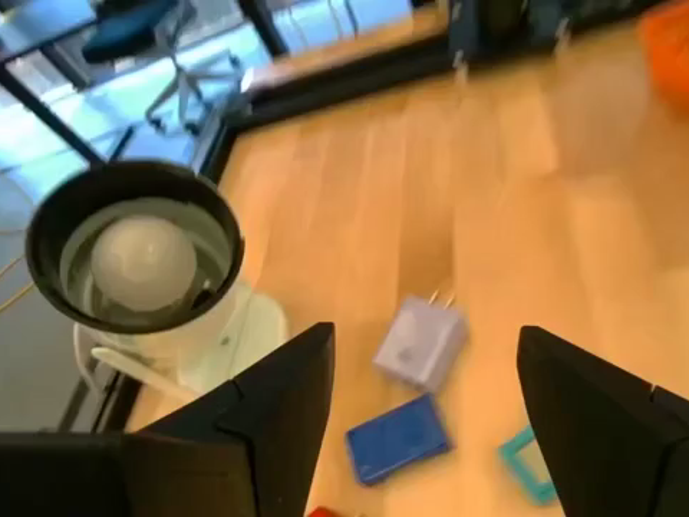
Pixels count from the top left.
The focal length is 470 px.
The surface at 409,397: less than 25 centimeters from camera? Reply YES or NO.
NO

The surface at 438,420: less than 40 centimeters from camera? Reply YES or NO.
YES

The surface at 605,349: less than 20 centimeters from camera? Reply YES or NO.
NO

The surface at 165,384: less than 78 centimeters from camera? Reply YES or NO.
YES

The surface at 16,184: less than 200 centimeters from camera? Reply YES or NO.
NO

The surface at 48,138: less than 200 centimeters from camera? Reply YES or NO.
NO

